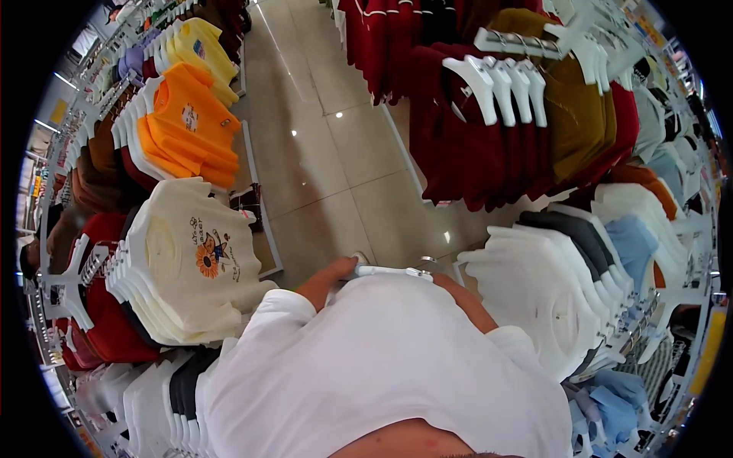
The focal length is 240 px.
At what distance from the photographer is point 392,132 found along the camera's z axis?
4.444ft

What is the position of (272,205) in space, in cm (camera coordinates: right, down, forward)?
(-63.7, -20.6, 132.8)

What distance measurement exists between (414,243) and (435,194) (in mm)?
641

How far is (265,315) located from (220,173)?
744 millimetres

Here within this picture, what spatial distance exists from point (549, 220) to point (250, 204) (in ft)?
4.754

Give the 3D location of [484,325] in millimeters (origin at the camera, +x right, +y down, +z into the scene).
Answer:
(222, 178, 424)

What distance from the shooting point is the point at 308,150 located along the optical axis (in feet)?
4.613

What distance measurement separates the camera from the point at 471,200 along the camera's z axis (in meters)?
0.570

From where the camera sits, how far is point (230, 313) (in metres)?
0.515

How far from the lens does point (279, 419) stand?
0.472 ft

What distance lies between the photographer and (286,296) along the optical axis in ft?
1.255

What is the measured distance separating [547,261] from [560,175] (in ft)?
0.743

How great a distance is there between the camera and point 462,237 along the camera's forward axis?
1.349m

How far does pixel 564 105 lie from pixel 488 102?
209 mm

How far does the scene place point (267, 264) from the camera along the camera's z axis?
4.107 feet

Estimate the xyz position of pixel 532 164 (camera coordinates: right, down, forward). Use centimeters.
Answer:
(35.0, -16.7, 42.0)

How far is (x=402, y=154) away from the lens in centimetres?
137.7
